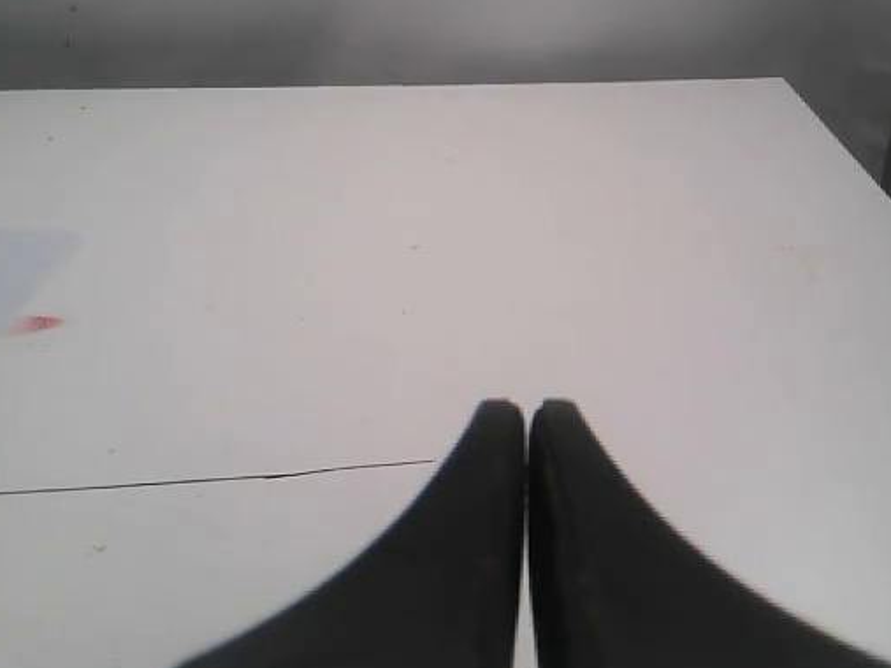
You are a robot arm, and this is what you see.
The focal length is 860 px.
The red stain at column 36, row 322, left or right of the fingertips, and how much?
a. 22.8 centimetres left
b. 22.8 centimetres right
a
If we only count the gripper's forward direction, how far is the red stain at column 36, row 322 from the fingertips?
a. 28.7 centimetres
b. 13.9 centimetres
c. 59.0 centimetres
d. 6.8 centimetres
a
